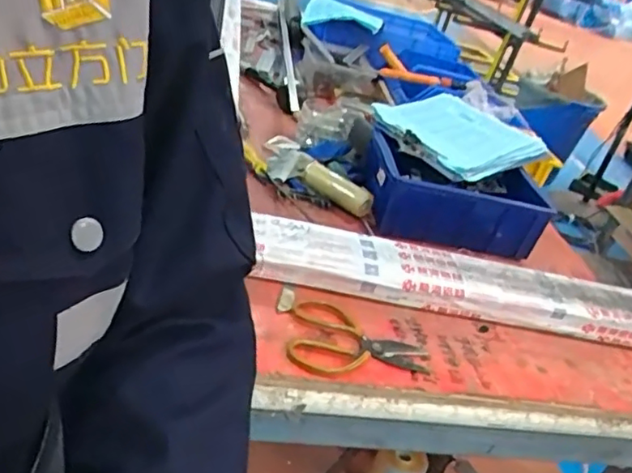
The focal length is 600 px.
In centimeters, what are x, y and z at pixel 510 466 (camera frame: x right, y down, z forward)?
(33.1, 39.1, 101.6)

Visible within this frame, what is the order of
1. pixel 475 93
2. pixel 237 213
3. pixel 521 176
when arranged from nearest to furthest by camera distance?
pixel 237 213
pixel 521 176
pixel 475 93

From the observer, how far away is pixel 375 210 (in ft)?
3.23

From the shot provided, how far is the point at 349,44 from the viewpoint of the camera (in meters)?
1.54

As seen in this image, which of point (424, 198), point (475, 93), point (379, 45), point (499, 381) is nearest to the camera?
point (499, 381)

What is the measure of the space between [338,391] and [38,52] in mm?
523

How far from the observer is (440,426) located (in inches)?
27.80

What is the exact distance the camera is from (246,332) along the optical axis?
1.163 ft

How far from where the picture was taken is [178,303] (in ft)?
1.05

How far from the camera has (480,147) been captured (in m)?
1.11

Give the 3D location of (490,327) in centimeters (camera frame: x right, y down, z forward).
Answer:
(24.3, 12.7, 83.3)

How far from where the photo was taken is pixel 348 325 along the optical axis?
2.434ft

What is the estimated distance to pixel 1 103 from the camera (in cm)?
21.0

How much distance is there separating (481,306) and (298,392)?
30.2 centimetres

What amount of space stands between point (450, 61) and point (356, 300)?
0.94 m

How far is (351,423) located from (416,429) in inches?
3.18

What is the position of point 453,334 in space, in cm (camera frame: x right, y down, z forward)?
(18.1, 12.9, 79.1)

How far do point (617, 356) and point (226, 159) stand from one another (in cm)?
70.2

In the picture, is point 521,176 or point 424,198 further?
point 521,176

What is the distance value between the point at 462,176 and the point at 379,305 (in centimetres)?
29.9

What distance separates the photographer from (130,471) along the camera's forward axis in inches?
11.40

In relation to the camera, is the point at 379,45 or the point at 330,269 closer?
the point at 330,269

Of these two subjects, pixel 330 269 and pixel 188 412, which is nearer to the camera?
pixel 188 412
